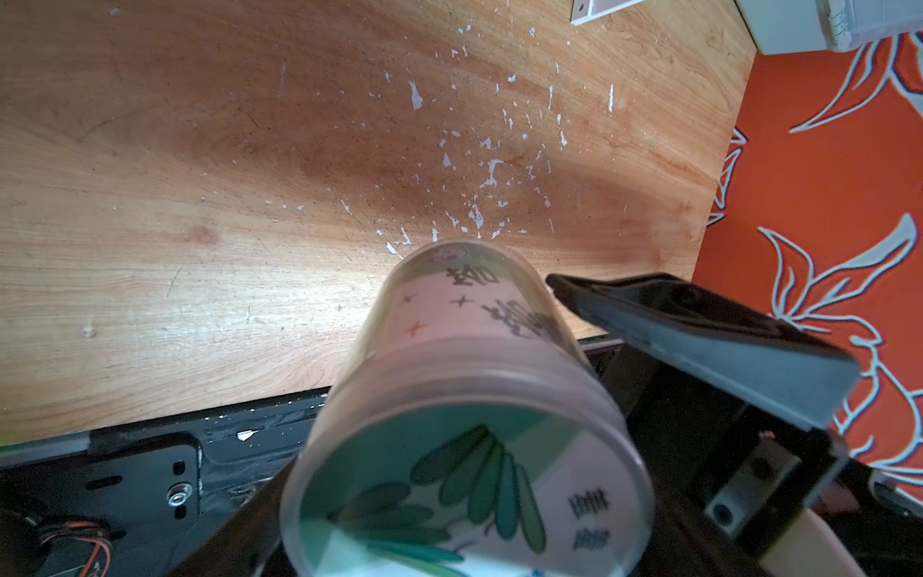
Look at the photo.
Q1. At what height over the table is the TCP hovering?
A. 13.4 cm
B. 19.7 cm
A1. B

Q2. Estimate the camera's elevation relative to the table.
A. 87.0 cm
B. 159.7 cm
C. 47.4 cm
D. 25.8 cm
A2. D

